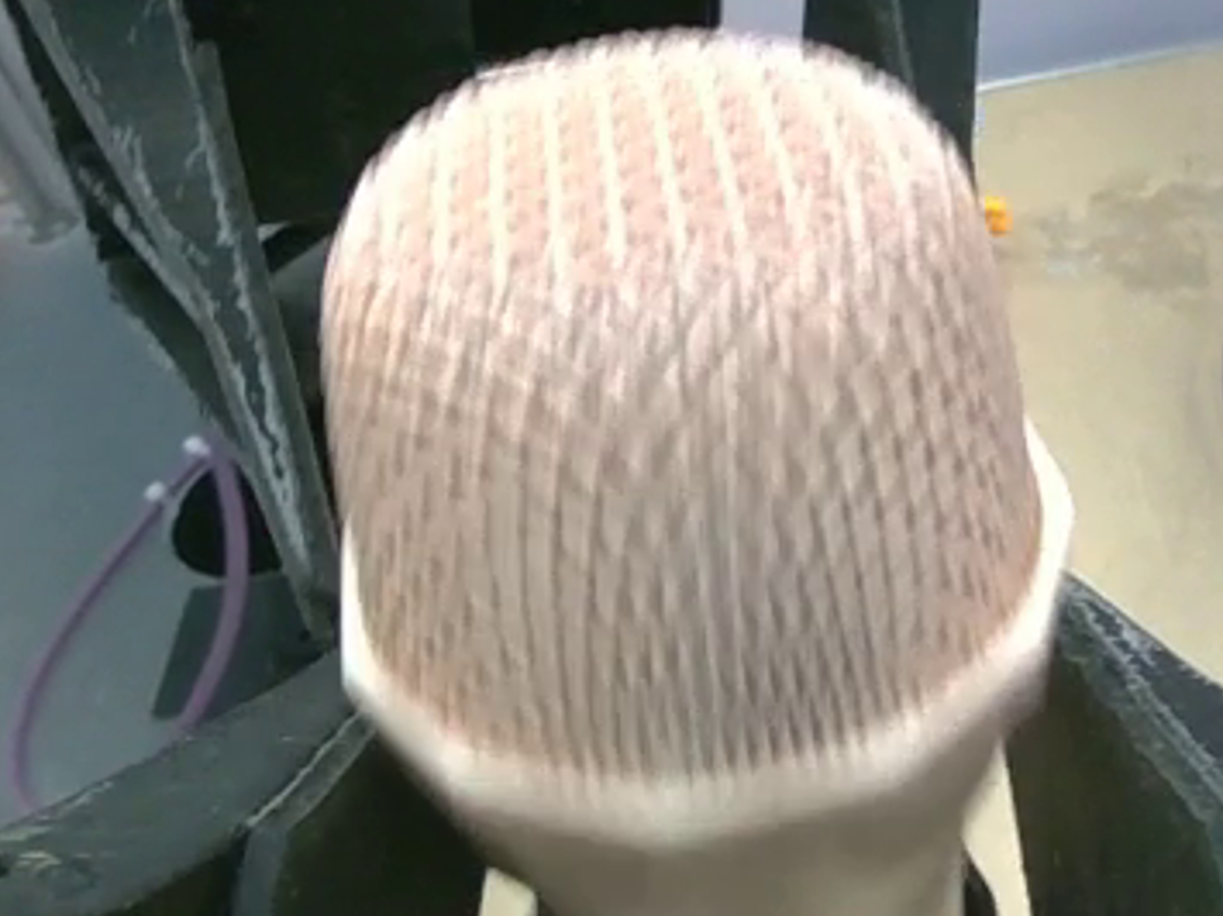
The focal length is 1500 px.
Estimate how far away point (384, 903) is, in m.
0.103
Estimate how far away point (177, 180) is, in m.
0.175
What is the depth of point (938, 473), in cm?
10.3
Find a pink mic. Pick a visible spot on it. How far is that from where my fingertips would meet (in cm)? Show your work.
Where the fingertips would meet: at (745, 668), depth ~ 14.8 cm
Pink mic: at (711, 504), depth ~ 9.5 cm
Ahead = object depth - fingertip depth = 9.5 - 14.8 = -5.3 cm
Right of the fingertips ~ -0.1 cm
Down from the fingertips ~ -2.0 cm
Total distance = sqrt(ahead**2 + right**2 + down**2) = sqrt((-5.3)**2 + (-0.1)**2 + (-2.0)**2) = 5.7 cm
